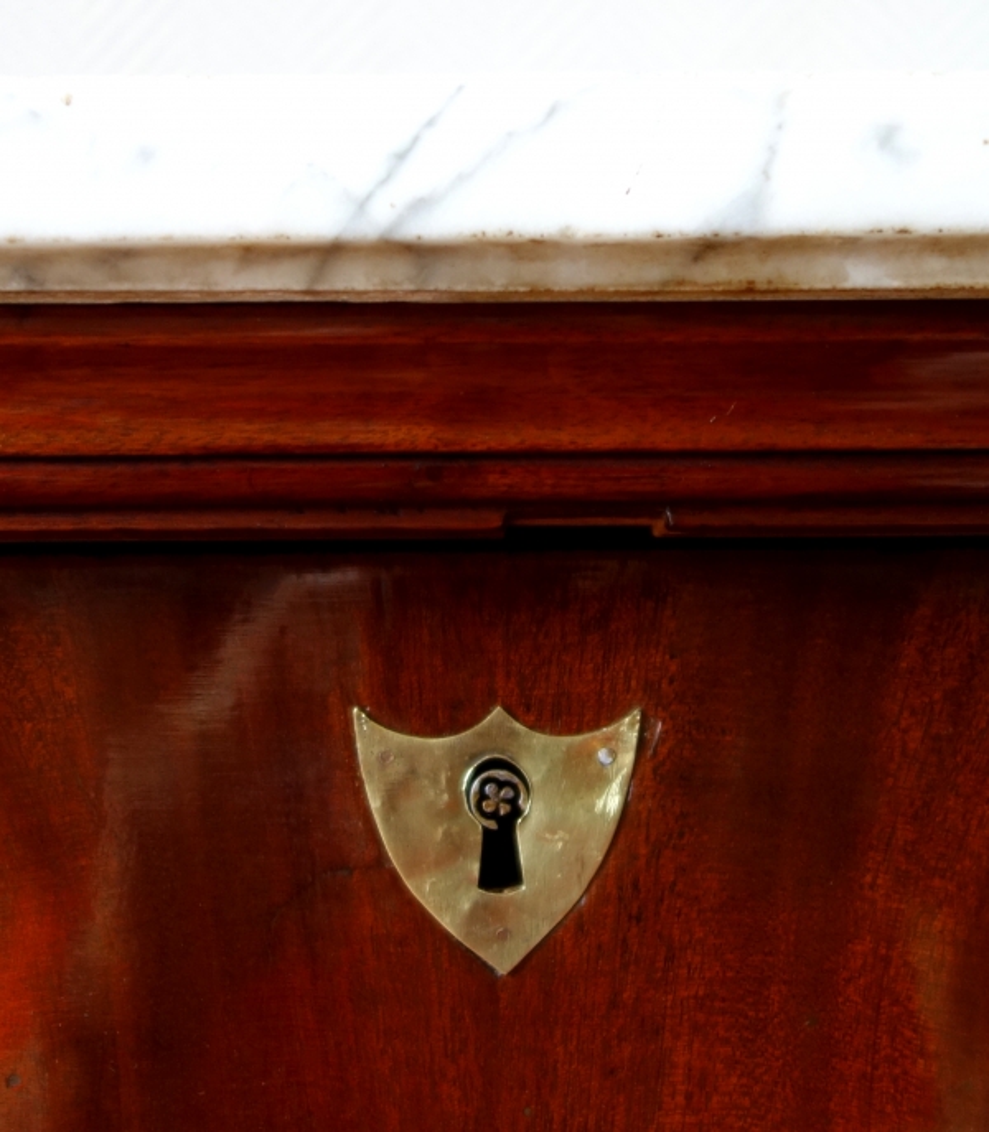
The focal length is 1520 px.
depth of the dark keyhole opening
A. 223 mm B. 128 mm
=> A
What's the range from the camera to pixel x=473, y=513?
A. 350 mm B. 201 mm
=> B
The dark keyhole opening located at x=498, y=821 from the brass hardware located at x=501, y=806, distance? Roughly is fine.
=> 3 mm
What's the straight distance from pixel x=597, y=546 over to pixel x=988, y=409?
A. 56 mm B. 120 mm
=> A
